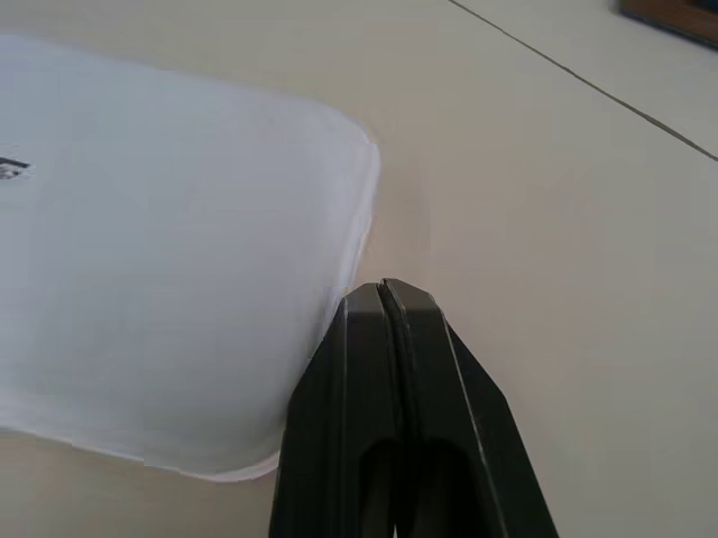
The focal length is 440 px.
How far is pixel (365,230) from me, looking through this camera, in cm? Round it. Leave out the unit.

11

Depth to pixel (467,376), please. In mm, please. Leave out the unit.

64

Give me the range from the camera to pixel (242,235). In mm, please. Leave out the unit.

95

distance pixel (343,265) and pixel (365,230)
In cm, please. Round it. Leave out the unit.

2

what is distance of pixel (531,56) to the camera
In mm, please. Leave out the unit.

205

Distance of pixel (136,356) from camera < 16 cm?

Yes.

